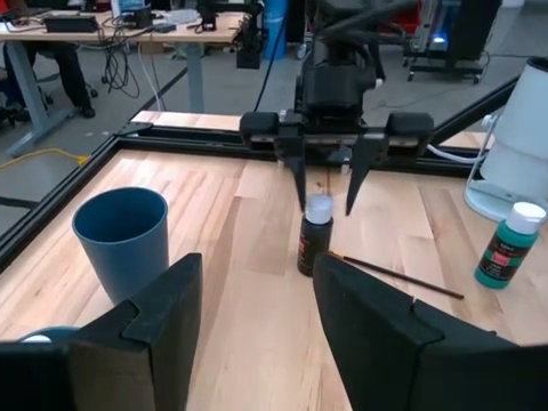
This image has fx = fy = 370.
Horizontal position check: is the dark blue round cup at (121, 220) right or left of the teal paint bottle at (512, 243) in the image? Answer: left
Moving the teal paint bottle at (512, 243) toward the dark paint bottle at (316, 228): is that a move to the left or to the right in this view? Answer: left
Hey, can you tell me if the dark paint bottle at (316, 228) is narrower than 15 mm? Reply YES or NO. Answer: NO
